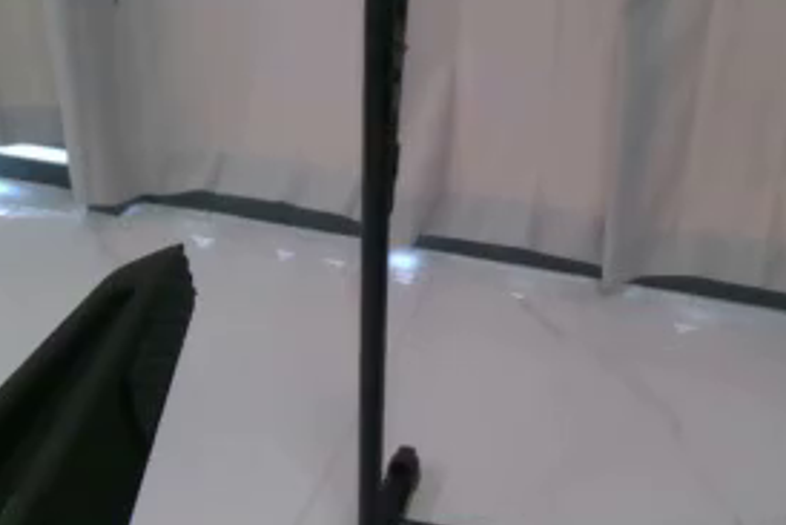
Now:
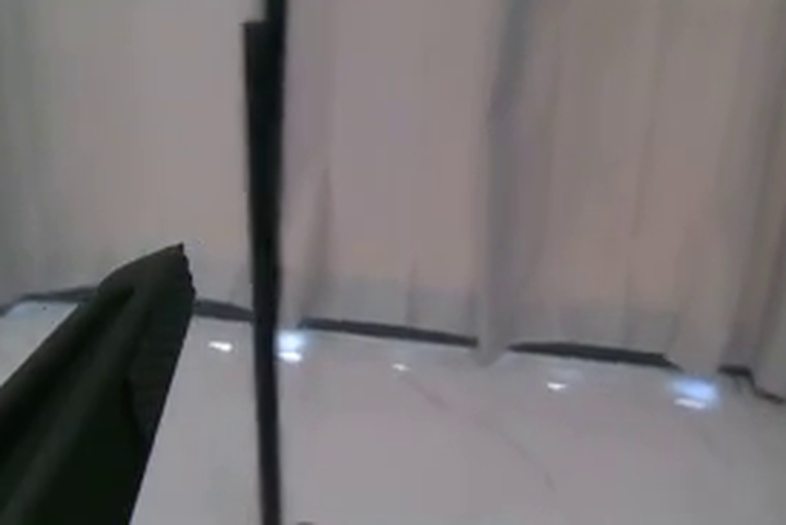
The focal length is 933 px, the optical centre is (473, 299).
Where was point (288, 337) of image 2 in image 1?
[400, 257]
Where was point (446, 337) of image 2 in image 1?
[568, 264]
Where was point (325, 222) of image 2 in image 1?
[446, 135]
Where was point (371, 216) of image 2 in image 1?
[495, 130]
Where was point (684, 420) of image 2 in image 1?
out of view
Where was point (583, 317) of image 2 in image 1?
[720, 253]
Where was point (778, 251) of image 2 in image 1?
out of view
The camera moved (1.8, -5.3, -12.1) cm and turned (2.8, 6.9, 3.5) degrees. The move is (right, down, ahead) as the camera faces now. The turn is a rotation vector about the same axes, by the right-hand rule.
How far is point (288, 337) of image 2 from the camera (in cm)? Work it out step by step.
Same point in image 1: (400, 257)
Lens distortion: small
With the camera's turn undone = (400, 257) rotated by (-2.8, -6.9, -3.5) degrees = (284, 310)
Shift in y = 310 - 337 = -27 px
Pixels from centre = 310 - 299 = 11 px
Depth = (focal length * move down - pixels from centre * move ahead) / shift = (933 * (-5.3) - 11 * (-12.1)) / (-27) = (-4944.9 - (-133.1)) / (-27) = -4811.8 / (-27) = 178.2 cm
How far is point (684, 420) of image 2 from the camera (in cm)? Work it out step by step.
Same point in image 1: out of view, so can't triangulate
Estimated depth: about 164.8 cm
